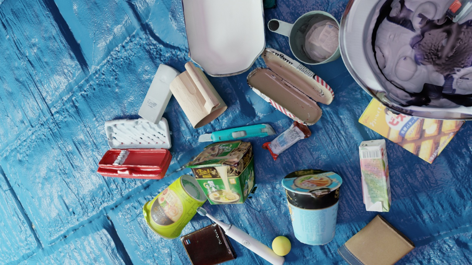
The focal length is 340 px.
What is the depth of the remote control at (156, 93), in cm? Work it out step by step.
Opposite edges: (171, 67), (147, 120)
Physical size across the line of sight ≈ 13.4 cm
Size in pixels = √((171 - 147)² + (120 - 67)²) = 58 px
Distance = focal length × physical size / size in pixels = 340 × 13.4 / 58 = 78.6 cm
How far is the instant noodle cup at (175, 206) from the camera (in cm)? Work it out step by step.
Opposite edges: (150, 228), (202, 188)
Physical size across the line of sight ≈ 15.1 cm
Size in pixels = √((202 - 150)² + (228 - 188)²) = 66 px
Distance = focal length × physical size / size in pixels = 340 × 15.1 / 66 = 77.8 cm
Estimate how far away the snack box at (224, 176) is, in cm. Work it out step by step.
Opposite edges: (186, 166), (254, 166)
Physical size across the line of sight ≈ 14.2 cm
Size in pixels = 254 - 186 = 68 px
Distance = focal length × physical size / size in pixels = 340 × 14.2 / 68 = 71.0 cm
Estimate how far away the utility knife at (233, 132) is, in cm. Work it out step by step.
Opposite edges: (198, 139), (272, 128)
Physical size across the line of sight ≈ 16.4 cm
Size in pixels = √((272 - 198)² + (139 - 128)²) = 75 px
Distance = focal length × physical size / size in pixels = 340 × 16.4 / 75 = 74.3 cm
